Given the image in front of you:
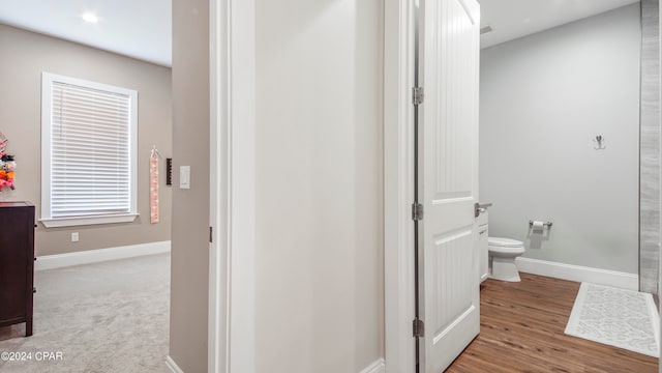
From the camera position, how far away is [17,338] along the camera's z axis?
224cm

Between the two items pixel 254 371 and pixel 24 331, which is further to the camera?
pixel 24 331

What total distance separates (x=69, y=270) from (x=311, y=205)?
421cm

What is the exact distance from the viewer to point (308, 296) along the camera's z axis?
4.44ft

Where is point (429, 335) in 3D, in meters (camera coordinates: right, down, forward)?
(0.52, 0.79, 1.65)

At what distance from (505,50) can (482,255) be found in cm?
262

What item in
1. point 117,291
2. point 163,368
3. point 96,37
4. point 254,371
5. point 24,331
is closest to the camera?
point 254,371

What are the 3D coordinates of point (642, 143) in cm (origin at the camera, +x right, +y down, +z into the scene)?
(308, -42, 308)

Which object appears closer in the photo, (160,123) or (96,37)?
(96,37)

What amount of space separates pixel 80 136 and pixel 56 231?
1289 millimetres

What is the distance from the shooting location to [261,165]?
3.83 feet

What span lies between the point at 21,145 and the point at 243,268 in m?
4.40

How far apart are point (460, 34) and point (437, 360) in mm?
1963

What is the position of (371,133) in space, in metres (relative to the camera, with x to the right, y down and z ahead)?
(0.22, -0.29, 1.69)

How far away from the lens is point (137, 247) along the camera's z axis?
473 cm

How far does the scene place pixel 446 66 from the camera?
6.02ft

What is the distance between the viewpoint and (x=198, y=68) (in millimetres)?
1486

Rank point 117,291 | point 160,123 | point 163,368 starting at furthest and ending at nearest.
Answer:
point 160,123, point 117,291, point 163,368

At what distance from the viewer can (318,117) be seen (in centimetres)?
139

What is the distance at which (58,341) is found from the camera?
86.5 inches

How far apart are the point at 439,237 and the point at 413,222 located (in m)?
0.23

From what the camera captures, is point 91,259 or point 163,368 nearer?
point 163,368

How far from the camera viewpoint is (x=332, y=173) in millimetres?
1464
